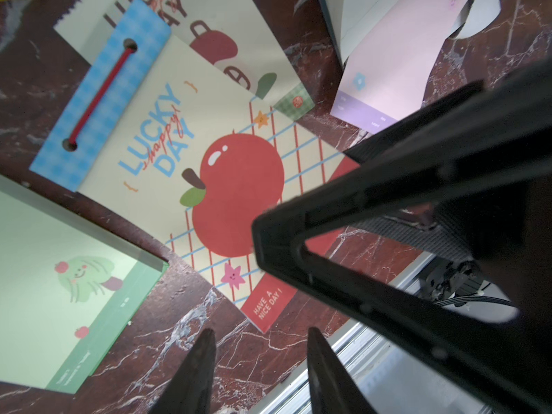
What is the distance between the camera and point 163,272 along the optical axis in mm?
155

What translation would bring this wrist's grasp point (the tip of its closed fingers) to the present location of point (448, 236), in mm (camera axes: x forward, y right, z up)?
(10, 81, 38)

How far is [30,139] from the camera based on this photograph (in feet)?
0.37

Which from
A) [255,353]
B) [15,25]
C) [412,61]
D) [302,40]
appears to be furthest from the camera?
[255,353]

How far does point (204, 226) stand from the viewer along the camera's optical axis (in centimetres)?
12.2

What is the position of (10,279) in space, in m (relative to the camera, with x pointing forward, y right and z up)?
(0.109, -0.137, -0.035)

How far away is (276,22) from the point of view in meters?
0.15

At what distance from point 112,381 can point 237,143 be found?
0.19 m

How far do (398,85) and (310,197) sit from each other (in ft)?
0.64

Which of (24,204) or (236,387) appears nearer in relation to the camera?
(24,204)

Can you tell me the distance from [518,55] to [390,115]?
0.23 m

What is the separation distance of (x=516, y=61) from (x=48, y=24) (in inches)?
17.59

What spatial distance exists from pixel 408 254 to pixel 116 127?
317 millimetres

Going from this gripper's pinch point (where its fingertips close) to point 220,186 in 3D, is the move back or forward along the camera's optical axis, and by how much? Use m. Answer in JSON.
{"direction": "forward", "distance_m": 0.025}

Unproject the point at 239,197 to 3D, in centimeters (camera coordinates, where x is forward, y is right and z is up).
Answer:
(11.9, -1.9, 0.5)

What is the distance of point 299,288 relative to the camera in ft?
0.21

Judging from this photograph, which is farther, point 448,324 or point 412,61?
point 412,61

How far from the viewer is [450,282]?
1.064 ft

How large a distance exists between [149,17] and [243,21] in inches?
2.27

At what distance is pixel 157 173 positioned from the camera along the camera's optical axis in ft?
0.40

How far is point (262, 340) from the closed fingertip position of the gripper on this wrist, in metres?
0.14

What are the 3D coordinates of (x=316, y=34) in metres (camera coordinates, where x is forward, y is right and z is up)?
(0.170, 0.029, 0.117)

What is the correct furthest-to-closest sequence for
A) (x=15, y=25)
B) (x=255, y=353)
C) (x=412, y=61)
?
(x=255, y=353)
(x=412, y=61)
(x=15, y=25)

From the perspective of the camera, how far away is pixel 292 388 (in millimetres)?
258

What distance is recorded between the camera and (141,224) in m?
0.12

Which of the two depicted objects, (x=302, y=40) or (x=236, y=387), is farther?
(x=236, y=387)

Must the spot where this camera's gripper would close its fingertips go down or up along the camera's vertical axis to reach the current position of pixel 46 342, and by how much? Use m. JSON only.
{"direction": "down", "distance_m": 0.023}
